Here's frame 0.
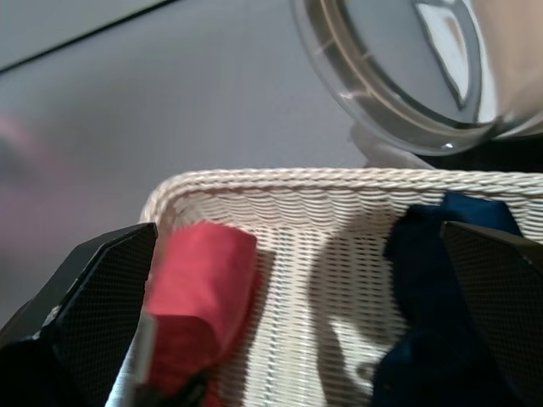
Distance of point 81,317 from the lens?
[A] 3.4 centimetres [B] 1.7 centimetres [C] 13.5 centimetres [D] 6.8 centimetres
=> D
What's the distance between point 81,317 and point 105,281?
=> 1.1 centimetres
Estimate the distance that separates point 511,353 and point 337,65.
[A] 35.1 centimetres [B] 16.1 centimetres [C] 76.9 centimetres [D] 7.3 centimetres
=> A
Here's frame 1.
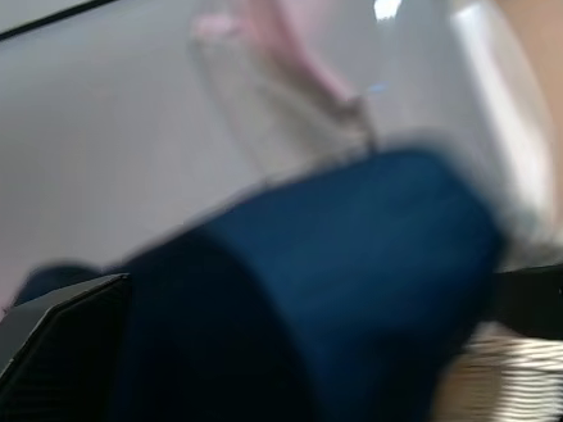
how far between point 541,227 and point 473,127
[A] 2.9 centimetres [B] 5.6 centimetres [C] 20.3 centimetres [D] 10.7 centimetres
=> B
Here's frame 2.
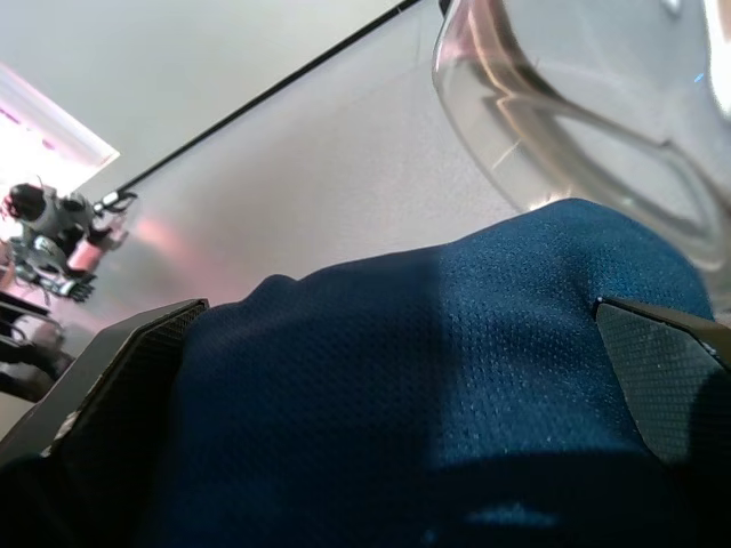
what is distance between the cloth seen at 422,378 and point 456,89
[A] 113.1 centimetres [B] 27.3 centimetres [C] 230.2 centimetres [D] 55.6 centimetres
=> B
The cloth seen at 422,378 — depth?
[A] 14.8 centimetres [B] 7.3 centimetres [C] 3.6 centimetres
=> B
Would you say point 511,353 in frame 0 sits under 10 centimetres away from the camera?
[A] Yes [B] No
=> A
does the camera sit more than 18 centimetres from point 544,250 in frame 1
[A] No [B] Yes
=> B
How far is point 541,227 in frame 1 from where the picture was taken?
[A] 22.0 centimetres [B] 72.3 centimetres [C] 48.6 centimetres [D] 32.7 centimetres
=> A
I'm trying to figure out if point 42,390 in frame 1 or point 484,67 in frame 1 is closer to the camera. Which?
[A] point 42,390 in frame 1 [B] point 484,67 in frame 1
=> A
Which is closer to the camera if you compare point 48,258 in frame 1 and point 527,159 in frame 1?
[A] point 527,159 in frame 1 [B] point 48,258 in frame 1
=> A
